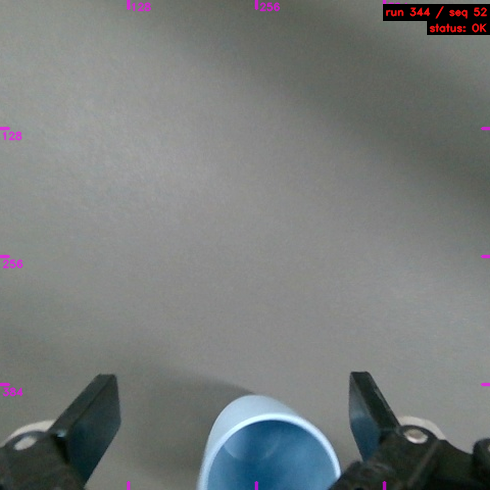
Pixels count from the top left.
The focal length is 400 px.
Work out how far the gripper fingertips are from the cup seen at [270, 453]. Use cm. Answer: 17.5
